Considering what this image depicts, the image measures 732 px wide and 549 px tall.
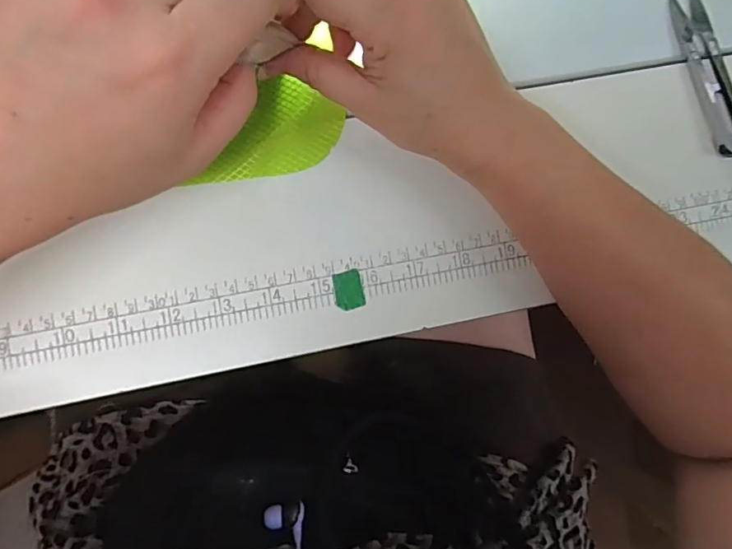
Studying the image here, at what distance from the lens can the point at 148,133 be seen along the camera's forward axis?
15.3 cm

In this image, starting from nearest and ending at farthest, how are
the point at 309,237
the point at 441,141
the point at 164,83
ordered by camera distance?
the point at 164,83
the point at 441,141
the point at 309,237

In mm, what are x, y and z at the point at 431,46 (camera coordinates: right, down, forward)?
(27, -92, 197)

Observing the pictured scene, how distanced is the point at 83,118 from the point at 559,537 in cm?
43.6

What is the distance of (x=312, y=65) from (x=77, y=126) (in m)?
0.107

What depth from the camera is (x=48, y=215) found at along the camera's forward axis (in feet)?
0.534

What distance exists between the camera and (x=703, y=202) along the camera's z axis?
0.922 feet

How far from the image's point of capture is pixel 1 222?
0.516ft

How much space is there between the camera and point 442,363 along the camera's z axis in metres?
0.460

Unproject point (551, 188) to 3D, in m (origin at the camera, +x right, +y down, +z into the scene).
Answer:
(0.085, -0.040, 0.226)

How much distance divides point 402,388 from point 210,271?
0.724 ft

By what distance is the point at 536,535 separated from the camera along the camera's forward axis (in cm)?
39.7

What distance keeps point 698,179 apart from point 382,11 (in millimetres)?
216

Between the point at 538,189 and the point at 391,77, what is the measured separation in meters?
0.084

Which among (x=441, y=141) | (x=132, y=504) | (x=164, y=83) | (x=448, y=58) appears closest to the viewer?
(x=164, y=83)

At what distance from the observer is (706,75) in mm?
276

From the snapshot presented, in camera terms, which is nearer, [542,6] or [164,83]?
[164,83]

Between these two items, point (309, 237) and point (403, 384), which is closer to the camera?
point (309, 237)

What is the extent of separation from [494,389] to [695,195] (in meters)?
0.248

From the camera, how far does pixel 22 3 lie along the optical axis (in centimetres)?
13.6

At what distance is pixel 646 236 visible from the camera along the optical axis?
226 millimetres

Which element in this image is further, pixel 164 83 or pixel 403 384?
pixel 403 384

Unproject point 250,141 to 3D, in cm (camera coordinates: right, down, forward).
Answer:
(-6.1, -7.2, 27.5)
